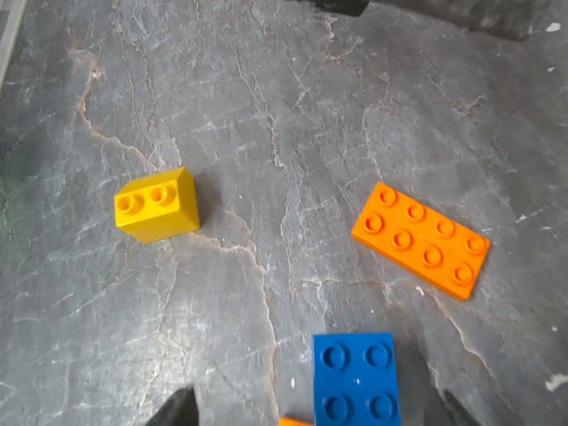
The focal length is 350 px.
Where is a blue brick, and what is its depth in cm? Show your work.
Location: (354, 359)
Endpoints: (313, 384), (397, 382)
Span in the image = √((397 − 313)² + (384 − 382)²) = 84 px
True span ≈ 3.2 cm
Depth = focal length × true span ÷ span in the image = 350 × 3.2 ÷ 84 = 13.3 cm
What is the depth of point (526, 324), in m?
0.170
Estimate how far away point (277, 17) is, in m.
0.245
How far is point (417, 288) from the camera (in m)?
0.178
